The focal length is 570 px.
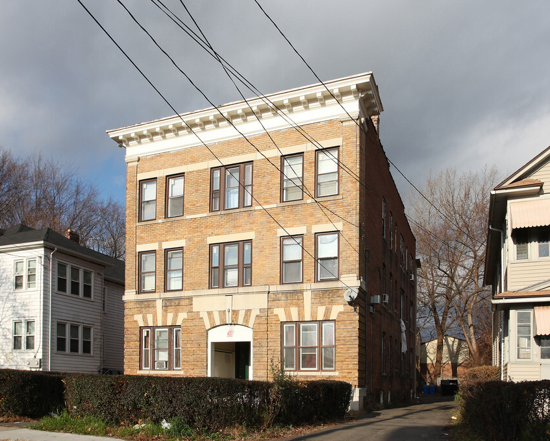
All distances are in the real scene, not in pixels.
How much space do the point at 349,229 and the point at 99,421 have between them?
11.3 metres

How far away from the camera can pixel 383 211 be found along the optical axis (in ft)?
85.1

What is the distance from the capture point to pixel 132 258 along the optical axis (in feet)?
80.6

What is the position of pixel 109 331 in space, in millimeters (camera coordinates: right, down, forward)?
(-9578, 6401, 32607)

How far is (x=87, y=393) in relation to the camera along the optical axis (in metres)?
12.6

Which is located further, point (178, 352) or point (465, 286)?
point (465, 286)

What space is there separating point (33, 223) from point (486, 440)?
4167 centimetres

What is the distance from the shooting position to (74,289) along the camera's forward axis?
98.5 ft

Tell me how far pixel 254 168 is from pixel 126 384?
11988 millimetres

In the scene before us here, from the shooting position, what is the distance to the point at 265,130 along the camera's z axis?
73.4 feet

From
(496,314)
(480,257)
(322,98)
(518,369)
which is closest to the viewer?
(518,369)

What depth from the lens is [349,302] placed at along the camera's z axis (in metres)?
19.8

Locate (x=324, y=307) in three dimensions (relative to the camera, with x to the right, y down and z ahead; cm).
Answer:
(177, 314, 2035)

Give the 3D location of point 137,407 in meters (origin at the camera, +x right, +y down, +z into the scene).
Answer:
(-2.94, 4.00, 12.01)

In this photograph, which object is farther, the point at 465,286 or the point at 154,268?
the point at 465,286

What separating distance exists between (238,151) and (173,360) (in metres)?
8.89

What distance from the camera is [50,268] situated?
28.2 metres

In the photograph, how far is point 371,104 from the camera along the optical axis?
21.8 metres

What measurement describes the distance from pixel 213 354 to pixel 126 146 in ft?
33.0

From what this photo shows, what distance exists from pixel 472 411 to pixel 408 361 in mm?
23940

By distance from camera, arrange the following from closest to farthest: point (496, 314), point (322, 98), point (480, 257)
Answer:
point (322, 98)
point (496, 314)
point (480, 257)

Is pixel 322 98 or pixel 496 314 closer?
pixel 322 98

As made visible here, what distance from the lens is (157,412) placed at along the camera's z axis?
11.7 m
